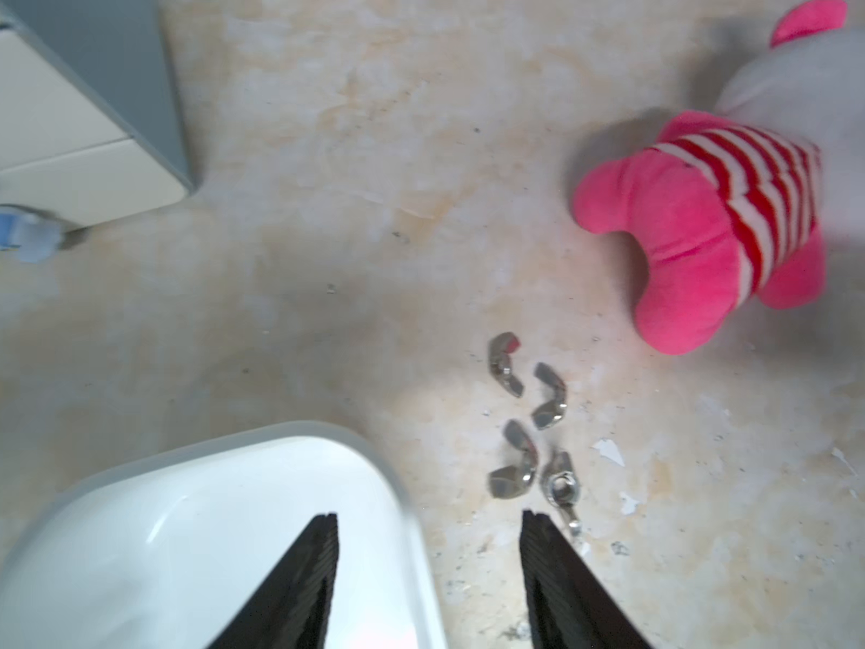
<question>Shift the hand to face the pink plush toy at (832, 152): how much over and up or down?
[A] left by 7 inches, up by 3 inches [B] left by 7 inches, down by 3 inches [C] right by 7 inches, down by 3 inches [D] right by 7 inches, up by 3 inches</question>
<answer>D</answer>
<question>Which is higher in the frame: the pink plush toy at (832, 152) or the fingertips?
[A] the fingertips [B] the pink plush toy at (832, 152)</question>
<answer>B</answer>
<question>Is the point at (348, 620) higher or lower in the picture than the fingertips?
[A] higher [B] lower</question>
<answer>B</answer>
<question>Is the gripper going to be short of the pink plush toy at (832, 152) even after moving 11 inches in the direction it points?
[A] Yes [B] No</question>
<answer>B</answer>
